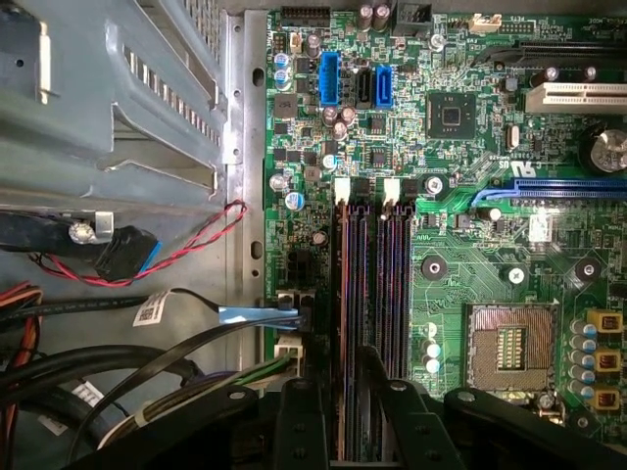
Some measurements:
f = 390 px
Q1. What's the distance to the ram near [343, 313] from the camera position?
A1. I'd say 173 millimetres.

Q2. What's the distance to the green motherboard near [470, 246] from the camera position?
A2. I'd say 185 millimetres.

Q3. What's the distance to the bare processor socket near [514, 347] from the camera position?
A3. I'd say 187 millimetres.

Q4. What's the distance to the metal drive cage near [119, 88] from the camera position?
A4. I'd say 80 millimetres.

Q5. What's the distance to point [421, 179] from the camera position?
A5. I'd say 183 millimetres.

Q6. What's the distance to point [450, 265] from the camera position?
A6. I'd say 185 millimetres.

